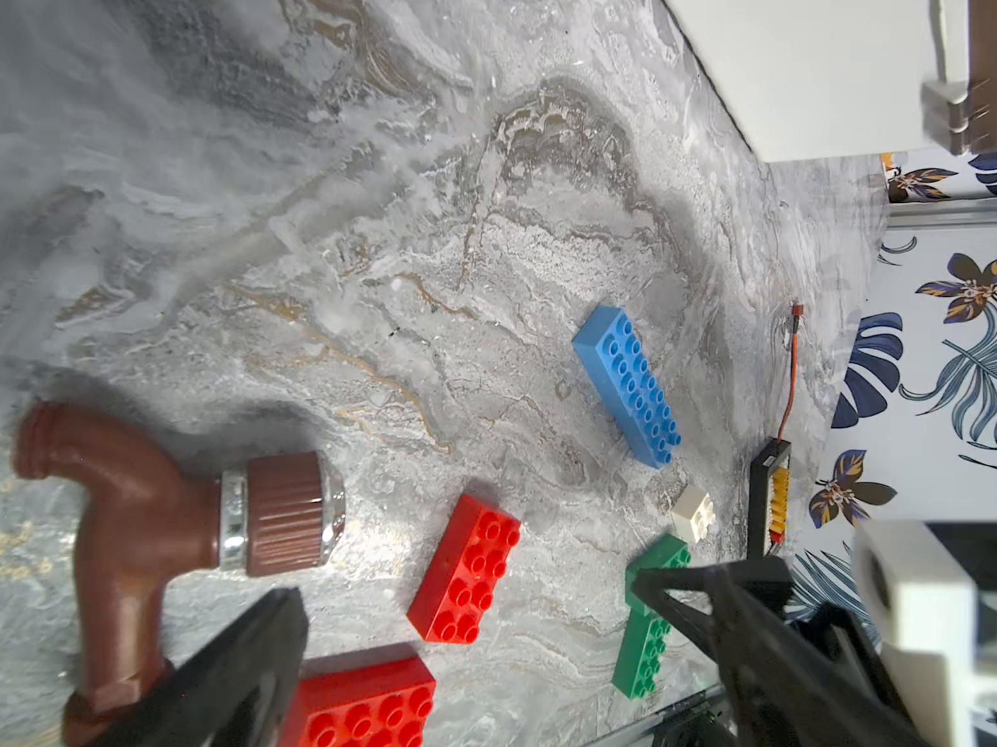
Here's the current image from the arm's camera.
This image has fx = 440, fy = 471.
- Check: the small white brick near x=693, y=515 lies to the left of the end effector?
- no
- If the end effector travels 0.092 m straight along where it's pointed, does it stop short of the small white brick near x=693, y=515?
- yes
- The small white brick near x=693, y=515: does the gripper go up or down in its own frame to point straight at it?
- down
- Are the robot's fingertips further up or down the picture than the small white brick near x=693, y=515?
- down
